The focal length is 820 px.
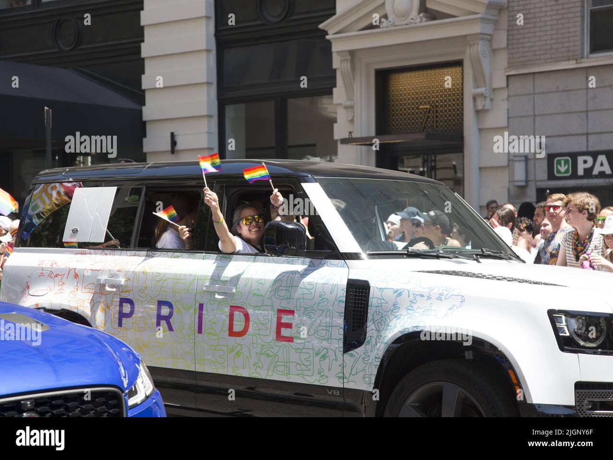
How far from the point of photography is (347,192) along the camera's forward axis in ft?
17.5

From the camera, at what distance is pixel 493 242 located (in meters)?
5.69

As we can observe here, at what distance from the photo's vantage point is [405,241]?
5.24m

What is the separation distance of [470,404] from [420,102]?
10375 mm

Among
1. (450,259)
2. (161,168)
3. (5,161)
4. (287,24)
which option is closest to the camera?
(450,259)

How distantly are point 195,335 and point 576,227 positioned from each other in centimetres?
394

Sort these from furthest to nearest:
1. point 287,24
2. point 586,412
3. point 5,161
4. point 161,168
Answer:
point 5,161
point 287,24
point 161,168
point 586,412

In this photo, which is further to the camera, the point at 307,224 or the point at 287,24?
the point at 287,24

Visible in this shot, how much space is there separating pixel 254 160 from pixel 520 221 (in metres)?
5.53

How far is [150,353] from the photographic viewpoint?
18.7 ft

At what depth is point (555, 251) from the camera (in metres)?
8.11

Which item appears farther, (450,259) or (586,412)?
(450,259)

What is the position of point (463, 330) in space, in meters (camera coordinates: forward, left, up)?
(4.42, -0.84, -0.54)

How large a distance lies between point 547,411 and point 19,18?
1699 cm

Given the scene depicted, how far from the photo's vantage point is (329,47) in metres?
15.0

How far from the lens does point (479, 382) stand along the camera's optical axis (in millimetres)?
4334

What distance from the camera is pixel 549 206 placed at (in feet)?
29.1

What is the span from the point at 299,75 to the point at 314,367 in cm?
1107

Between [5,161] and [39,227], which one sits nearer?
[39,227]

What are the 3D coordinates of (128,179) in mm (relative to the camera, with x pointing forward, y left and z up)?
(6200, 1346, 379)

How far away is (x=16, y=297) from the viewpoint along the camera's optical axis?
653 cm

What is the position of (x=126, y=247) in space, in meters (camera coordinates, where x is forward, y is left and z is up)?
(6.09, 1.33, -0.13)

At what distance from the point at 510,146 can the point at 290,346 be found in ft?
29.5
